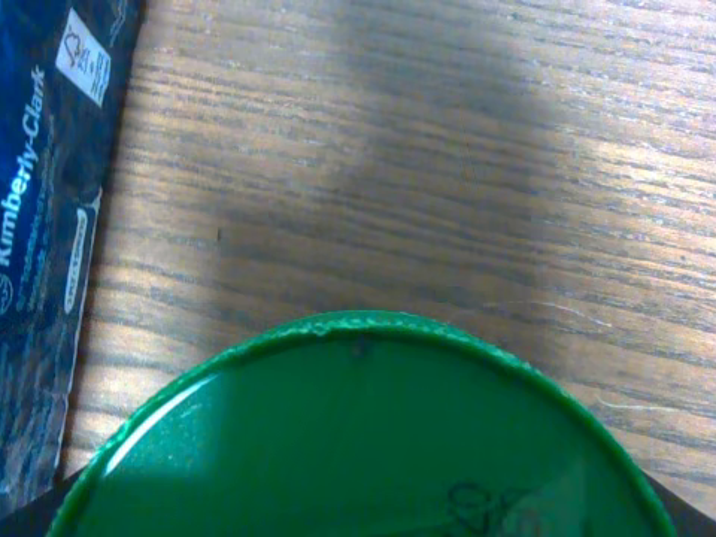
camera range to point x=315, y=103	141 mm
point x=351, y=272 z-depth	135 mm
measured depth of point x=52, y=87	103 mm
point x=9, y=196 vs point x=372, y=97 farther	point x=372, y=97
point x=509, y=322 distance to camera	133 mm
